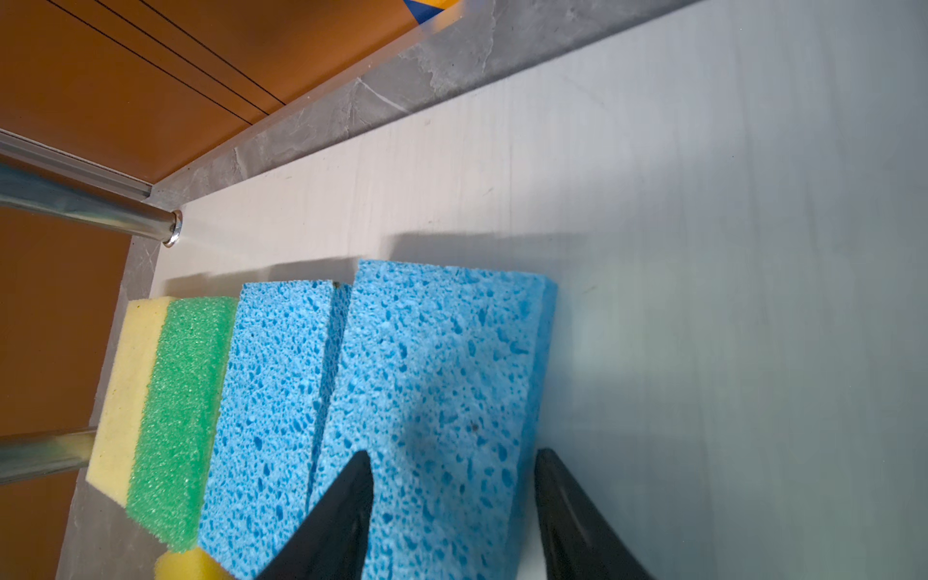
[request] does the gripper's pointing line pass within 0.04 m of the blue sponge near (291, 315)
[reply] Nope
[request] Please say if the yellow sponge near (146, 312) is on the left or right of the tool.
[reply] left
